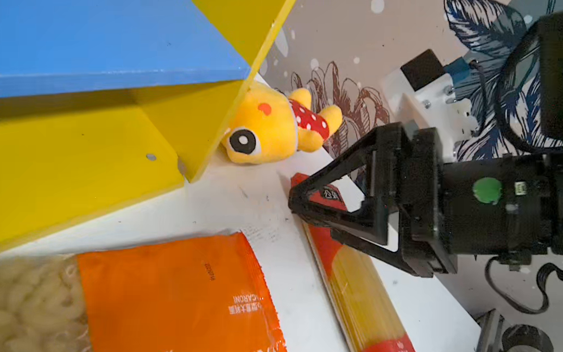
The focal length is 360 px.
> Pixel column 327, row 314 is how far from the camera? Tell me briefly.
Roughly 38.3 cm.
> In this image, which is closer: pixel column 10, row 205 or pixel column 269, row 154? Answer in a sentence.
Pixel column 10, row 205 is the nearer one.
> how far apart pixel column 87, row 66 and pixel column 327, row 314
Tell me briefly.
Close to 30.4 cm.
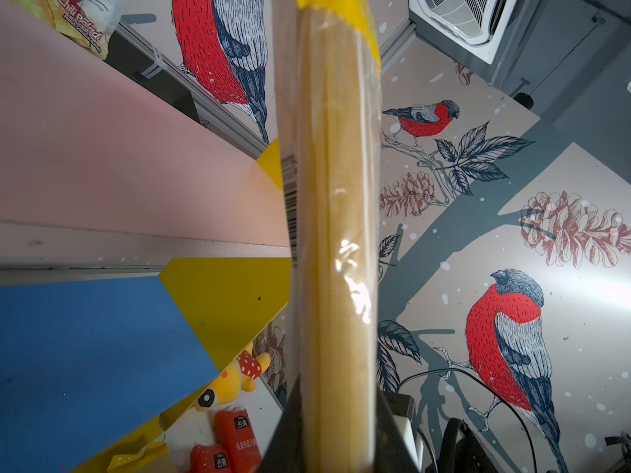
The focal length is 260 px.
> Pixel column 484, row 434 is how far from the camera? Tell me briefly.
Roughly 60.1 cm.
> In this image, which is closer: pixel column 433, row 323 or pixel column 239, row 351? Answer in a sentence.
Pixel column 239, row 351 is the nearer one.
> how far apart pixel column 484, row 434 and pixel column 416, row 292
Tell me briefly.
Close to 33.3 cm.
